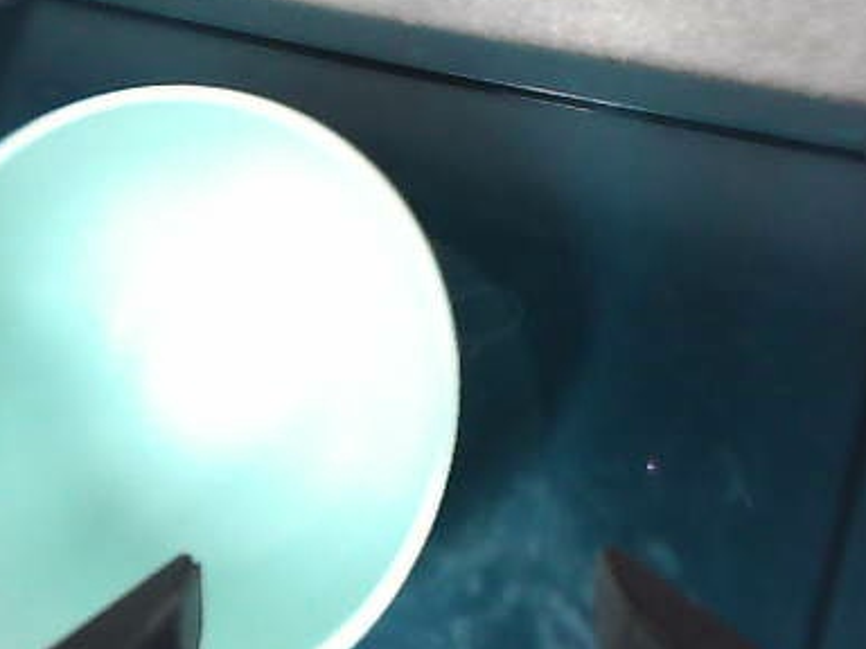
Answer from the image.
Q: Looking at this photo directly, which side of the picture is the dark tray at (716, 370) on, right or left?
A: right
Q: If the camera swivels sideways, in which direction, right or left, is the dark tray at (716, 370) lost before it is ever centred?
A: left
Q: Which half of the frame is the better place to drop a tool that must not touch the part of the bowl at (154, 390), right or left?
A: right
